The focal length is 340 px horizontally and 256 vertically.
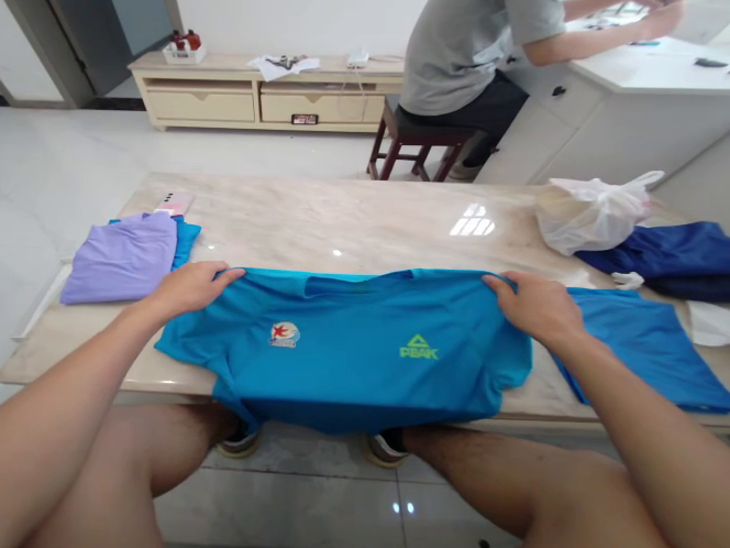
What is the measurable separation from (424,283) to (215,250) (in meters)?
0.411

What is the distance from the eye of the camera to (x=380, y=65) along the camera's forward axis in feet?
5.732

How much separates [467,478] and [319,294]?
0.346 metres

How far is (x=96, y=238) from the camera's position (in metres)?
0.574

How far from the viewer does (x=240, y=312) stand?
1.666ft

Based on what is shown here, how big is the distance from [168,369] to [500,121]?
1391 mm

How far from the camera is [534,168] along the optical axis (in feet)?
3.837

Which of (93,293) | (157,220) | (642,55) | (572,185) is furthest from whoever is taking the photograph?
(642,55)

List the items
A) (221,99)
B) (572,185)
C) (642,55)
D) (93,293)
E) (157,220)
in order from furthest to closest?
(221,99) > (642,55) > (572,185) > (157,220) > (93,293)

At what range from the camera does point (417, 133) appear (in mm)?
1363

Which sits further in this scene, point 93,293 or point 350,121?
point 350,121

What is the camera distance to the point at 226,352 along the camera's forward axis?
49.7cm

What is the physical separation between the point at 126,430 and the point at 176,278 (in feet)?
0.700

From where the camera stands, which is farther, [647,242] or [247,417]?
[647,242]

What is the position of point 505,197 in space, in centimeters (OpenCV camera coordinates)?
(35.1, -26.9, 98.3)

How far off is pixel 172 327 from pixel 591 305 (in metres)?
0.679

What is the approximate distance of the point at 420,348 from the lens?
0.542m

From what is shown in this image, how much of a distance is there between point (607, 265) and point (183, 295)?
786 millimetres

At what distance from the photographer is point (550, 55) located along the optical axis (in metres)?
0.969

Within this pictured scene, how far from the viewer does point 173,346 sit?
19.01 inches

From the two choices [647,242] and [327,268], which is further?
[647,242]

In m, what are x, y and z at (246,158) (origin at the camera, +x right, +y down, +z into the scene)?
(-0.653, -0.855, 1.753)

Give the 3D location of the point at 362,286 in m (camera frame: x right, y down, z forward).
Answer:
(-0.008, 0.024, 0.538)
